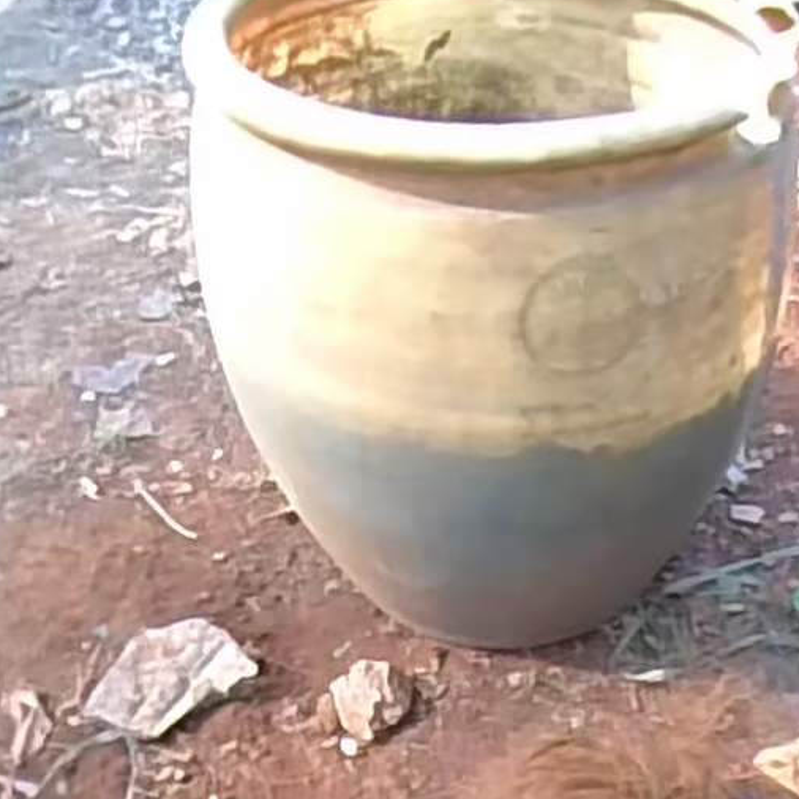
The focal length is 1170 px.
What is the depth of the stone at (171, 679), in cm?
99.3
